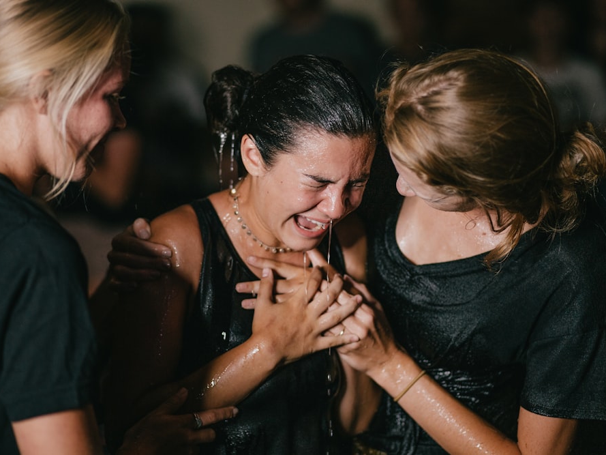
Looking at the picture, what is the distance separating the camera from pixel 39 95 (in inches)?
47.1

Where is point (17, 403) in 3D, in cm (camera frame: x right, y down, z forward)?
(-43, 27, 110)

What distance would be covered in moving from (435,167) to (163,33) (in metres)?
3.60

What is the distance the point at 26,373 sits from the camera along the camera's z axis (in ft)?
3.61

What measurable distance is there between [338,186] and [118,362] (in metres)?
0.62

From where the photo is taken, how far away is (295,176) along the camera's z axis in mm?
1599

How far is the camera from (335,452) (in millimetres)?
1854

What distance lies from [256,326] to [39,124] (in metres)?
0.68

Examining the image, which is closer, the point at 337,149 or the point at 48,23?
the point at 48,23

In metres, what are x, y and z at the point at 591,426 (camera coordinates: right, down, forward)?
(0.67, 0.47, 1.69)

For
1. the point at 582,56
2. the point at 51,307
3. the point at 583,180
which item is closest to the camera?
the point at 51,307

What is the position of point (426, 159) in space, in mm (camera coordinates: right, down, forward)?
(247, -136, 1445)

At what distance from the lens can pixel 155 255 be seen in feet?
5.34

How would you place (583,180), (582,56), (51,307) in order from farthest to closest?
(582,56) → (583,180) → (51,307)

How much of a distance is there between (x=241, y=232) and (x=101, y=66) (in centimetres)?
64

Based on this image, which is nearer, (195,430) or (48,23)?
(48,23)

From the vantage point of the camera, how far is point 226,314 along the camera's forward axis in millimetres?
1710

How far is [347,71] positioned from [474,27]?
141 inches

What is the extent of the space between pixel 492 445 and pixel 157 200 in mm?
1460

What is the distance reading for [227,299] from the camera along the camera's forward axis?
5.61ft

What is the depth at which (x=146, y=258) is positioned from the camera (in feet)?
5.33

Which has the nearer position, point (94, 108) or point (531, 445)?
point (94, 108)

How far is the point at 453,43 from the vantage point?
4.61 meters
